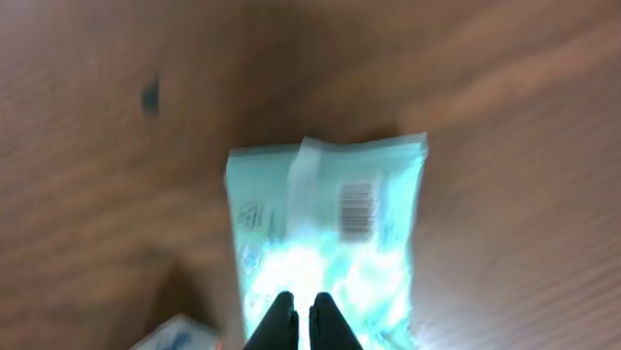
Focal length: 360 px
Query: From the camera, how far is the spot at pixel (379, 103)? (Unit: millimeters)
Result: 165 mm.
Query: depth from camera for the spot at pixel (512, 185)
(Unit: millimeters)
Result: 160 mm.
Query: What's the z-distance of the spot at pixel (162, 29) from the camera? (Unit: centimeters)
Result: 17.3 cm.
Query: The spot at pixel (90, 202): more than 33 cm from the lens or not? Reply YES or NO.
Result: NO.
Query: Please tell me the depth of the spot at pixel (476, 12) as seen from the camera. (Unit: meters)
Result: 0.164 m.
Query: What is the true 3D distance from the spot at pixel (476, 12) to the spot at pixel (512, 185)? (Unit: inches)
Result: 3.1 in.
